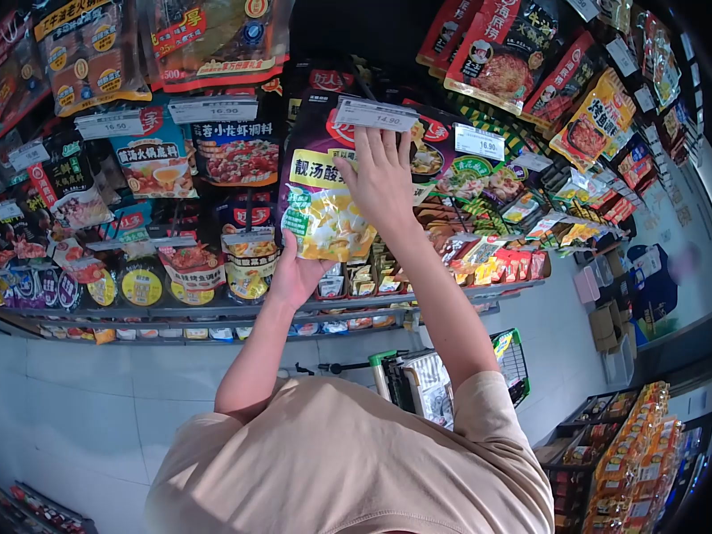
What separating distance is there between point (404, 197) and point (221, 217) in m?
0.426

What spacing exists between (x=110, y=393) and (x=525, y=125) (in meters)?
2.240

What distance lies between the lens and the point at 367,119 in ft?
1.008

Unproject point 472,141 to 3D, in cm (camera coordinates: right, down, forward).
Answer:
(17.0, -18.0, 34.1)

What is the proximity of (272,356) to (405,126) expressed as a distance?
0.415 meters

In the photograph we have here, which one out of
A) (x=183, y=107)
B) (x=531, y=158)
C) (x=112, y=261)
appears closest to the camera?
(x=183, y=107)

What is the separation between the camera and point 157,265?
746 millimetres

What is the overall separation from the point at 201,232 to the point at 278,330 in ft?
1.043

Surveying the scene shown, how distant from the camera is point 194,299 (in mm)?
823

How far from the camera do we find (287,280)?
43.0 cm

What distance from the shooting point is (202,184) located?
0.553 meters

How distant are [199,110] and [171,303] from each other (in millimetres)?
824

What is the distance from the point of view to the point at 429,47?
300 millimetres

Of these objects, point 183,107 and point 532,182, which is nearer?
point 183,107

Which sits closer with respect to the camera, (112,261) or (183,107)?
(183,107)

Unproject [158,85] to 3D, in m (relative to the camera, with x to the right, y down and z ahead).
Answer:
(-0.211, -0.200, 0.189)

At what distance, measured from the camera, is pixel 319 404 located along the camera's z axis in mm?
372

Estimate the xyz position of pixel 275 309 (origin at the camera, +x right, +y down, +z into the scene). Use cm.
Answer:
(-13.1, 7.1, 43.2)

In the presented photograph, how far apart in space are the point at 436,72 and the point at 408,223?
22.7 centimetres

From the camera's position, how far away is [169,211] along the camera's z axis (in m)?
0.518

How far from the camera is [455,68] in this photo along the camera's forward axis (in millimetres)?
272

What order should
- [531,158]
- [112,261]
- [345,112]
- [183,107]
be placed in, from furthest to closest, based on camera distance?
[112,261]
[531,158]
[345,112]
[183,107]
